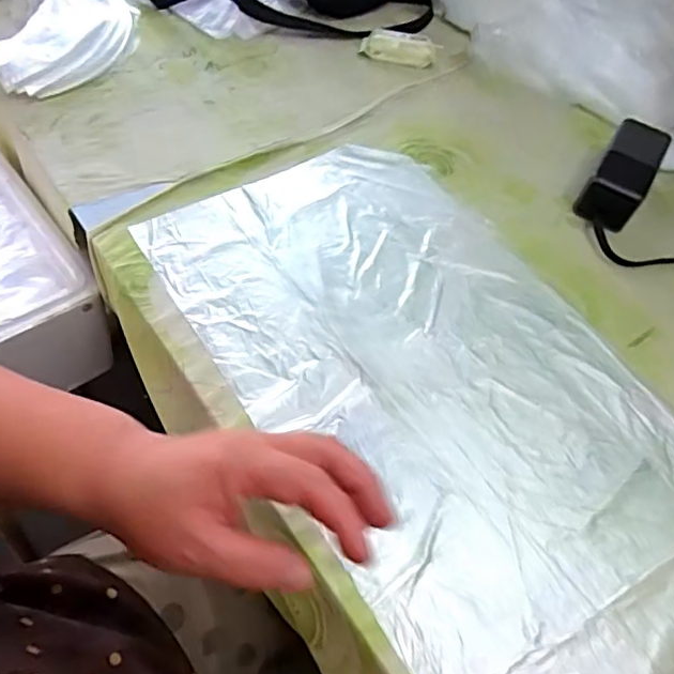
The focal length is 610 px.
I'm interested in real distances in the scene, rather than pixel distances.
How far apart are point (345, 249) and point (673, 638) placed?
14.75 inches

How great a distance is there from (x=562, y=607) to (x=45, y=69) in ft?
2.300

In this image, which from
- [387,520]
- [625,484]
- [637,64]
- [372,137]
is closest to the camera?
[387,520]

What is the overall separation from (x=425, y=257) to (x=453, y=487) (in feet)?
0.722

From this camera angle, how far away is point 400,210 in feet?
2.009

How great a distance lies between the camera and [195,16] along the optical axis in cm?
78.4

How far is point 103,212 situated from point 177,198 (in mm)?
71

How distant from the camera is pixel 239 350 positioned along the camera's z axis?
0.494 meters

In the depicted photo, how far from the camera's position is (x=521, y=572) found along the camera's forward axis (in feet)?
1.377

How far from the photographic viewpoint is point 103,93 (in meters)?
0.672

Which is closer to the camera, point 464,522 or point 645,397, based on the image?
point 464,522

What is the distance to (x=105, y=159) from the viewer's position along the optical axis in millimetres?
608

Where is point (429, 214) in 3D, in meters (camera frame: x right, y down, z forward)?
(0.092, -0.123, 0.613)

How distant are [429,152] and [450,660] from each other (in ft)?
1.612

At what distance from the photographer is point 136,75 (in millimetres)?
700

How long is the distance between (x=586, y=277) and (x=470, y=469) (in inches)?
9.79

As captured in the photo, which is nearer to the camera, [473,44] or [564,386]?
[564,386]

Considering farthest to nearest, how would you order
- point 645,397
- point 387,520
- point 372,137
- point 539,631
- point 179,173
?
point 372,137 → point 179,173 → point 645,397 → point 539,631 → point 387,520

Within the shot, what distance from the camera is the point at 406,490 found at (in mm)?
443

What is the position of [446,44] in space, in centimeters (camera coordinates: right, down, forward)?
(14.1, -38.0, 78.3)

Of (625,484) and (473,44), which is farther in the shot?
(473,44)

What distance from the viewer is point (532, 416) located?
493 millimetres

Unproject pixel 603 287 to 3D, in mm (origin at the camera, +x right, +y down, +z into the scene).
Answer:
(249, -48, 591)
